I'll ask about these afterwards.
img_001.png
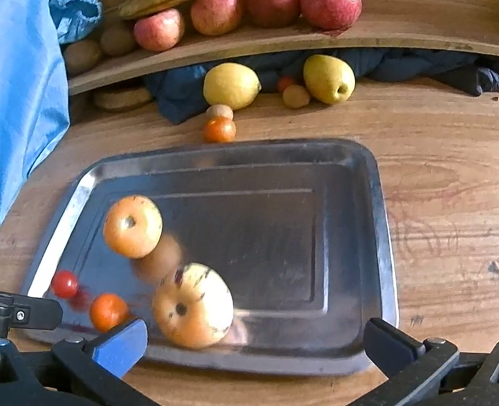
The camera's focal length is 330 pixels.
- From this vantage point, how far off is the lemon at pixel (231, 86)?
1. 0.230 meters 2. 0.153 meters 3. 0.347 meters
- 3. 0.347 meters
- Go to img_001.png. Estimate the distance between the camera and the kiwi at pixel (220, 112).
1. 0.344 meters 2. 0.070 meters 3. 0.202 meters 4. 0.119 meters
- 1. 0.344 meters
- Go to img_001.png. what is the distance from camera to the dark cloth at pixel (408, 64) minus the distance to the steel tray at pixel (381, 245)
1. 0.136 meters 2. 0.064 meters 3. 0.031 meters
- 1. 0.136 meters
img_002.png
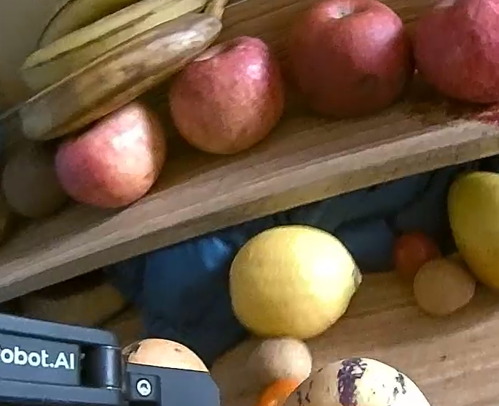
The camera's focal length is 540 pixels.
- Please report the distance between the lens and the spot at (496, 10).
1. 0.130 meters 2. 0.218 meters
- 2. 0.218 meters
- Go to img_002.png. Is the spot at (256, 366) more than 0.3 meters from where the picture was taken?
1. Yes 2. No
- 2. No
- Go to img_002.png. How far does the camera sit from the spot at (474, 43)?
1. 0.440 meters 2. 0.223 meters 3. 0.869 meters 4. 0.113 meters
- 2. 0.223 meters
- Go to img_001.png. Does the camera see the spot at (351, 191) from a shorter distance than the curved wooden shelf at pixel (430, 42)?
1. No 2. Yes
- 2. Yes
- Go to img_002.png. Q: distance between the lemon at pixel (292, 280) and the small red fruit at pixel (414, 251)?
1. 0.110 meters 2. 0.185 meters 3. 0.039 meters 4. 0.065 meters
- 4. 0.065 meters
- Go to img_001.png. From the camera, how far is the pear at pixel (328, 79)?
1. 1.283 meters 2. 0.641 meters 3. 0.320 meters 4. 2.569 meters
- 3. 0.320 meters
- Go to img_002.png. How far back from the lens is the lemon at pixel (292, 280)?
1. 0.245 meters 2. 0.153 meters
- 1. 0.245 meters
